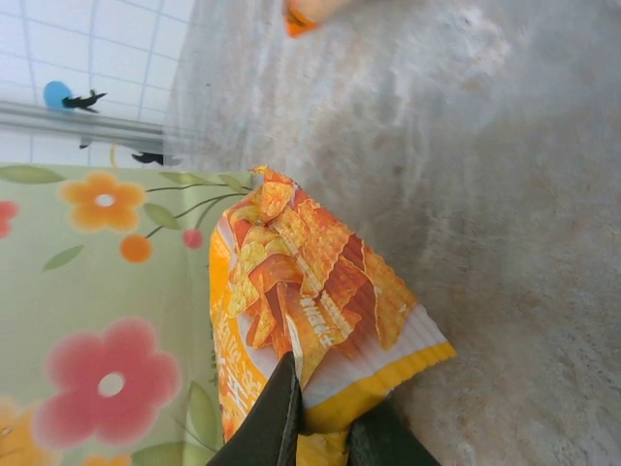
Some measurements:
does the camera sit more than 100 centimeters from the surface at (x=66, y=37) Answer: Nope.
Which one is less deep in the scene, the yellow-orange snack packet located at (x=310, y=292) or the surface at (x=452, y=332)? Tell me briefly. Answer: The yellow-orange snack packet located at (x=310, y=292) is nearer the lens.
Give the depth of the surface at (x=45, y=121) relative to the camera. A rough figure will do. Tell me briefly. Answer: Depth: 64 centimeters.
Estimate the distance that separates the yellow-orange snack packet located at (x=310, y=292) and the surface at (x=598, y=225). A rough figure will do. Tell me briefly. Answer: Straight line: 7 centimeters.
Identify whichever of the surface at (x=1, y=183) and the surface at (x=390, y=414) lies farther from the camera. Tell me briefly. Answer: It would be the surface at (x=1, y=183).
